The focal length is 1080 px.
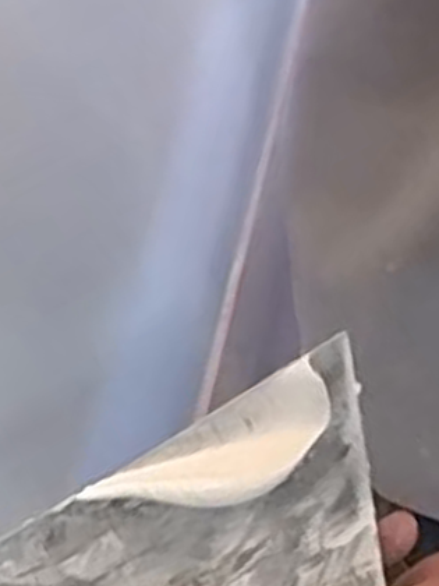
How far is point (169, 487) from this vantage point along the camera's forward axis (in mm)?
311

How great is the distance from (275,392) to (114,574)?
70mm

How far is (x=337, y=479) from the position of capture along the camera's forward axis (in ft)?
1.064

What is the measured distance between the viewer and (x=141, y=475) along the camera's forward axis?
1.025 ft

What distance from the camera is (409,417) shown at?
0.462 metres

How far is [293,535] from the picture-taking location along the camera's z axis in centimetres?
32.2

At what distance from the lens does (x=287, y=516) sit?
1.056ft

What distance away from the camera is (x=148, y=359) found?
1003 millimetres

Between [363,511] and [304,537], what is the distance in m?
0.020

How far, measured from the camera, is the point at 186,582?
0.317m

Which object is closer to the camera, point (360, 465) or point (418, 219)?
point (360, 465)

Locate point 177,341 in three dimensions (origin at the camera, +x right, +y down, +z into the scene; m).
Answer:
(-0.041, 0.048, 1.075)

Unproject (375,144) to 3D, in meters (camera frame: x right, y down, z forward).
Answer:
(0.061, -0.058, 0.415)

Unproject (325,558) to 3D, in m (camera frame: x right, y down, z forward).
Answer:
(0.032, 0.080, 0.324)

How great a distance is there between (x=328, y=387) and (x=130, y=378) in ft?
2.114

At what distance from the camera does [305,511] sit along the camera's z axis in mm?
323

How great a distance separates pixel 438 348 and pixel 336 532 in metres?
0.121

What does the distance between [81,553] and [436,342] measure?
0.174m
